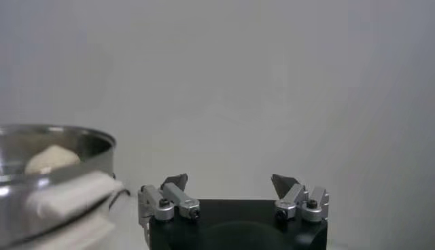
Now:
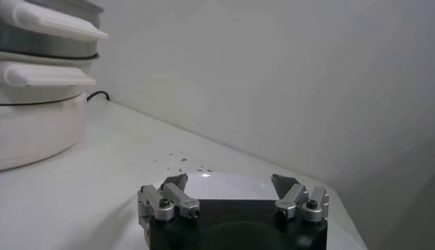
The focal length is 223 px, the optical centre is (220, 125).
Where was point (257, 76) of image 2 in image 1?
[272, 155]
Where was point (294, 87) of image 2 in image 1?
[313, 160]
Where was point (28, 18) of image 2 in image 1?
[50, 213]
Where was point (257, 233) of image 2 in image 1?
on the gripper
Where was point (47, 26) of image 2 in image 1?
[67, 213]
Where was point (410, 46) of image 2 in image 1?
[425, 104]
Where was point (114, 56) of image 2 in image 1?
[131, 155]
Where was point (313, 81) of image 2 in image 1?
[331, 152]
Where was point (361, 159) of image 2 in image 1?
[410, 226]
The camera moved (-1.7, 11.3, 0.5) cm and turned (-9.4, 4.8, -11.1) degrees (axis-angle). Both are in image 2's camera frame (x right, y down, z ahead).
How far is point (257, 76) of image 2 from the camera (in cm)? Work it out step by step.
Match in image 1: (272, 155)
Lens distortion: small
With the camera's turn undone = (272, 155) rotated by (9.4, -4.8, 11.1) degrees = (249, 126)
Parallax in y = 126 - 76 = 50 px
Pixels from centre = 126 - 125 = 1 px
Depth = (focal length * move down - pixels from centre * move ahead) / parallax = (223 * 11.3 - 1 * 0.5) / 50 = (2519.9 - 0.5) / 50 = 2519.4 / 50 = 50.4 cm
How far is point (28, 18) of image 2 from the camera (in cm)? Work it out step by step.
Match in image 1: (50, 213)
Lens distortion: small
With the camera's turn undone = (50, 213) rotated by (9.4, -4.8, 11.1) degrees = (15, 141)
Parallax in y = 141 - 18 = 123 px
Pixels from centre = 141 - 125 = 16 px
Depth = (focal length * move down - pixels from centre * move ahead) / parallax = (223 * 11.3 - 16 * 0.5) / 123 = (2519.9 - 8) / 123 = 2511.9 / 123 = 20.4 cm
